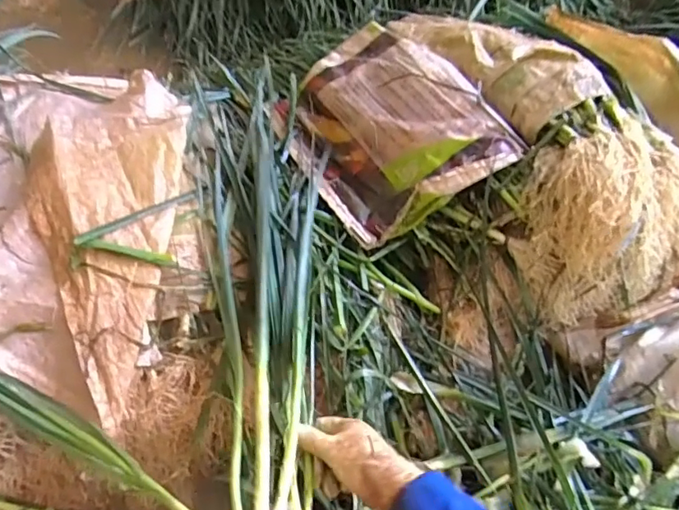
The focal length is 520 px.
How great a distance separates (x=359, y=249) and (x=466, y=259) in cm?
16.1

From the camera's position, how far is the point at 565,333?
80.5cm

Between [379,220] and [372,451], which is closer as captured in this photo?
[372,451]

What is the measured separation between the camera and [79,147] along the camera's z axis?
69.9cm

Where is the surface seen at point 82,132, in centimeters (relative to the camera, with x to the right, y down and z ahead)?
(-35.2, -16.8, 71.8)

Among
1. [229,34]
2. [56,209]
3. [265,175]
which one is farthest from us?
[229,34]

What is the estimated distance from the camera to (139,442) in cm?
59.1

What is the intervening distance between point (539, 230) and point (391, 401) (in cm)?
29.8

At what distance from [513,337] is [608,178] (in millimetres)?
269

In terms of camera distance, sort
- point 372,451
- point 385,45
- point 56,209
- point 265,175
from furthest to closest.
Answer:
point 385,45 → point 265,175 → point 56,209 → point 372,451

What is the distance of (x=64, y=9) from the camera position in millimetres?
1526

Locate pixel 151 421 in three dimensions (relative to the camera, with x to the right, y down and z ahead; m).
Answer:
(-0.209, 0.185, 0.584)

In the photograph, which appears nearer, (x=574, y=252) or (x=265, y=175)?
(x=574, y=252)

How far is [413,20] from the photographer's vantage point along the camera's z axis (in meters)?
1.044

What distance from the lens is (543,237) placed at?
68.1 centimetres

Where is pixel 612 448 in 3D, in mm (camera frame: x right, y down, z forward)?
(361, 256, 693)

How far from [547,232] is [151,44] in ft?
3.824

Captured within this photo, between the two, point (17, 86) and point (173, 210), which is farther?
point (17, 86)

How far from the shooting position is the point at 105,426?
53.3cm

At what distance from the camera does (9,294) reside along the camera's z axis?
59.0 cm

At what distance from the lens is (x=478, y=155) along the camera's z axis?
0.726 metres

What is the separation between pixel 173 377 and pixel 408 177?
1.346 ft

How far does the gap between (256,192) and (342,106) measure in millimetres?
215
